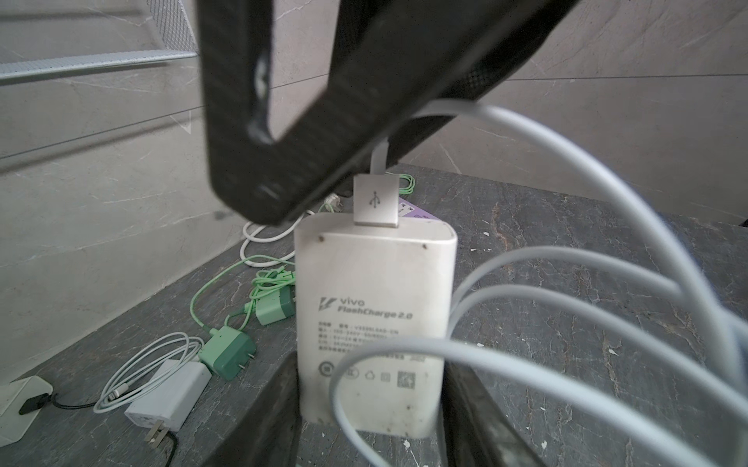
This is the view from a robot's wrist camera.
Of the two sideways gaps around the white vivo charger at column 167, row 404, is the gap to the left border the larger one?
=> No.
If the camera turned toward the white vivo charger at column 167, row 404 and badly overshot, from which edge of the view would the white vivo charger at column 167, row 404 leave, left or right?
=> Right.
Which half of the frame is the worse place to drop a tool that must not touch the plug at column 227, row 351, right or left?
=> Left.
